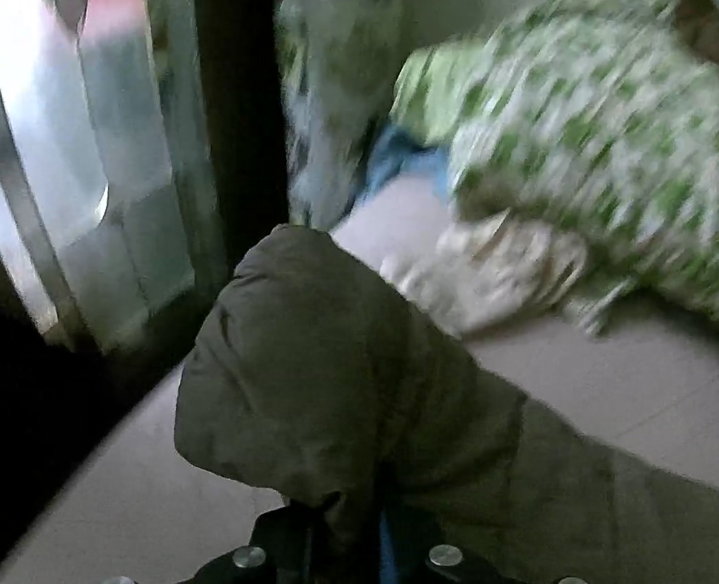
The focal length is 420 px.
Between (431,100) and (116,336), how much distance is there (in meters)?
0.546

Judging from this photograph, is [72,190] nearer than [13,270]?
No

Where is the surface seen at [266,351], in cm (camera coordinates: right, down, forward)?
(-2.1, 1.3, 9.5)

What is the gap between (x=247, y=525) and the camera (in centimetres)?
22.0

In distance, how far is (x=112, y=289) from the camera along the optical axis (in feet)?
1.797

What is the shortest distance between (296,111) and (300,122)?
0.061ft

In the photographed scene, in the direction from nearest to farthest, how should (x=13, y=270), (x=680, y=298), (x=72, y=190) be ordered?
(x=680, y=298), (x=13, y=270), (x=72, y=190)

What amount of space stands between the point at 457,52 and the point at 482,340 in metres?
0.362

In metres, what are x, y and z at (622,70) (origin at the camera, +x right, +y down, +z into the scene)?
(0.267, -0.241, 0.330)

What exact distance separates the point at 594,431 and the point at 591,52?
385 millimetres

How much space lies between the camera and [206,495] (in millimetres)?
233

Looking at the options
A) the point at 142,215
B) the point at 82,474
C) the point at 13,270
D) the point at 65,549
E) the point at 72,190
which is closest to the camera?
the point at 65,549

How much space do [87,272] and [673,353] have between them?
2.406 ft

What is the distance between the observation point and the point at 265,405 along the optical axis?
90mm

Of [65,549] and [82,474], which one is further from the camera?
[82,474]

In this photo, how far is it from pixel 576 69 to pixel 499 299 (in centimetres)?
25.9

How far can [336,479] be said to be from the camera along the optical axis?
0.270 ft

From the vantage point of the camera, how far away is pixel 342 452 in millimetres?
86

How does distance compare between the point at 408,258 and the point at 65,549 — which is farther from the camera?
the point at 408,258

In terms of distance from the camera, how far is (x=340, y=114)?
583mm

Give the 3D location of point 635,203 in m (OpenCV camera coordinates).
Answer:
(0.228, -0.084, 0.295)

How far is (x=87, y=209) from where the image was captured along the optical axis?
1.569ft

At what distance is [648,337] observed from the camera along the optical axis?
1.236 ft
